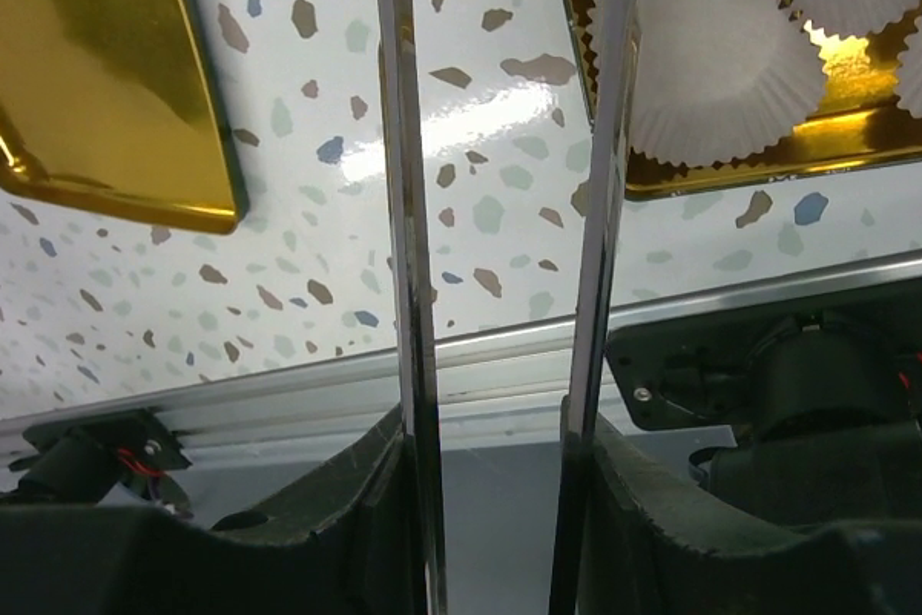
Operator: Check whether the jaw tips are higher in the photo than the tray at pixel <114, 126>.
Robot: no
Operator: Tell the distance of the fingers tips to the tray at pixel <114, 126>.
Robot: approximately 31 cm
